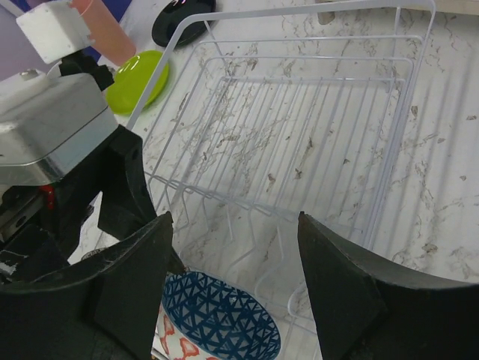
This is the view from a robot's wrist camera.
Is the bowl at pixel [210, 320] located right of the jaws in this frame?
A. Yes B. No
B
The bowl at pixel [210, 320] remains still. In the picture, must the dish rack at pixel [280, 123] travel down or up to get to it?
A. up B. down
B
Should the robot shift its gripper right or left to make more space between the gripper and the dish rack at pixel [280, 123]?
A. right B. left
B
